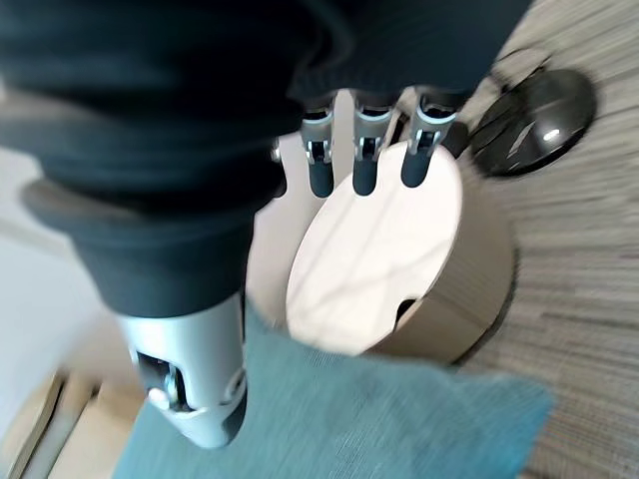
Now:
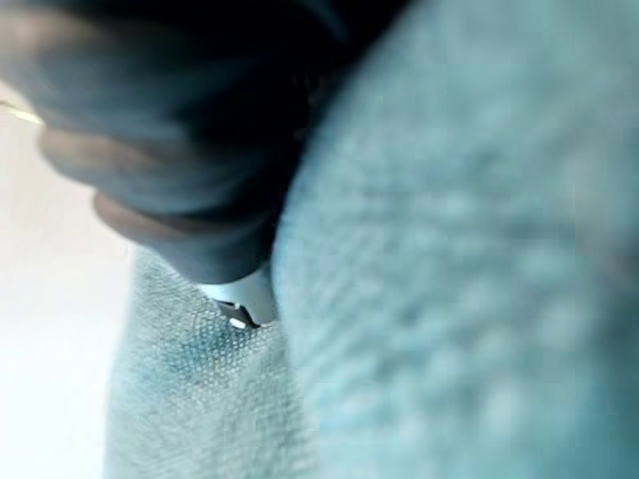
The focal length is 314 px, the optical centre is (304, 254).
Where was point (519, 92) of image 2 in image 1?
out of view
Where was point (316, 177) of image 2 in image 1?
out of view
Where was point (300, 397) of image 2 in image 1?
out of view
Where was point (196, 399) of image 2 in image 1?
out of view
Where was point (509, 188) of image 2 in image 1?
out of view
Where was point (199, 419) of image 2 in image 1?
out of view
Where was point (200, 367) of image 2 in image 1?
out of view
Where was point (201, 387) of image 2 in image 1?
out of view
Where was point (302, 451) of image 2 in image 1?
out of view
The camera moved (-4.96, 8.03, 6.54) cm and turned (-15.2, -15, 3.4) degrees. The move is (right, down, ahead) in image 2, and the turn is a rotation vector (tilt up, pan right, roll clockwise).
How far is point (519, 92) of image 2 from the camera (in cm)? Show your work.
In image 1: out of view, so can't triangulate
Depth by eye: about 4.3 cm
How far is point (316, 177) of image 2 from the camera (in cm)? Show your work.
In image 1: out of view, so can't triangulate
Depth by eye: about 7.2 cm
